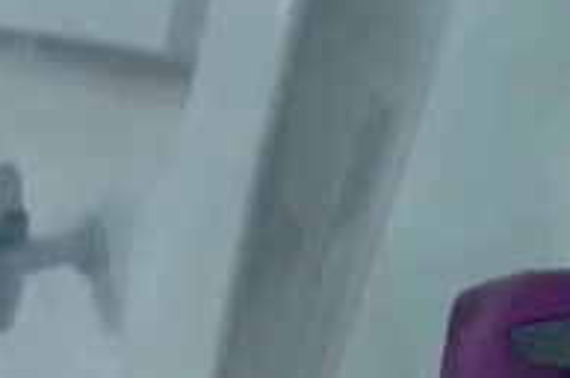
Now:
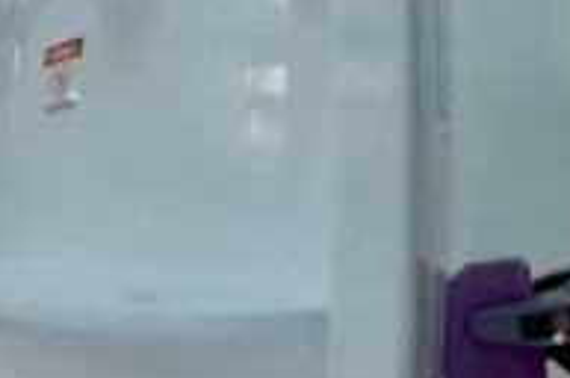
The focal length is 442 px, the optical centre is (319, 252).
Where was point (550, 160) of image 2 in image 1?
[486, 277]
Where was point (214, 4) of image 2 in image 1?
[87, 375]
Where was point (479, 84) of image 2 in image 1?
[447, 179]
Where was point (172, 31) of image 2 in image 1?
[56, 368]
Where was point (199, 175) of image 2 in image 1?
out of view
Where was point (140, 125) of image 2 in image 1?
out of view
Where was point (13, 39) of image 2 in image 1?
out of view
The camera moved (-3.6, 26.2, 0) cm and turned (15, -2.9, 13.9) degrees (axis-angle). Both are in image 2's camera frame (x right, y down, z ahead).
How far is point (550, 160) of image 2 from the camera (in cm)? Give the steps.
Same point in image 1: (486, 277)
Lens distortion: too large to triangulate
Depth ~ 58.9 cm
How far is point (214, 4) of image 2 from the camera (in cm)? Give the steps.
Same point in image 1: (87, 375)
Lens distortion: too large to triangulate
Depth ~ 19.2 cm
